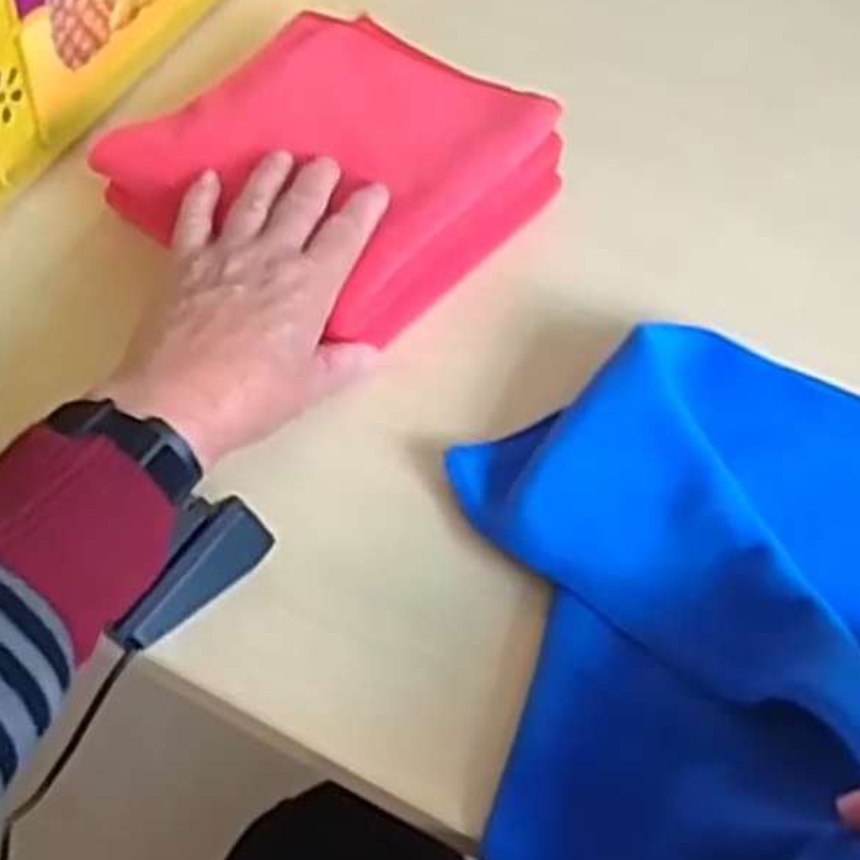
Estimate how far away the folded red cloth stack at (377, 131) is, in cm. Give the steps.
Edges: (108, 131), (420, 317)
Physical size: about 18.5 cm
Size in pixels = sqrt((420 - 108)^2 + (317 - 131)^2) = 363 px
Focal length: about 1150 px
Depth = focal length * physical size / size in pixels = 1150 * 18.5 / 363 = 58.6 cm
